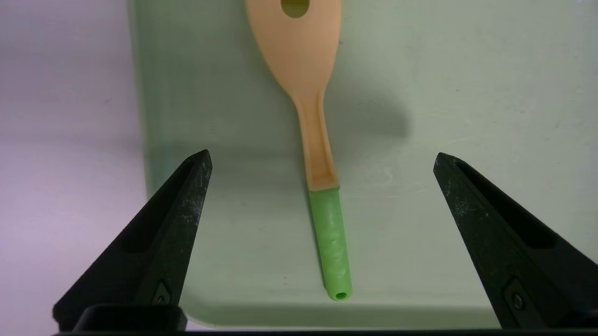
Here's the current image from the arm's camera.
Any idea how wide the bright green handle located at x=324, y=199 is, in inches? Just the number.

0.6

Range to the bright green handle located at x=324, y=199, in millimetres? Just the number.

143

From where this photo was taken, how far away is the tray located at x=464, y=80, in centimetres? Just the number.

13.7

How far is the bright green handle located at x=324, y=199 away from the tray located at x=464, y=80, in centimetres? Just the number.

8.4

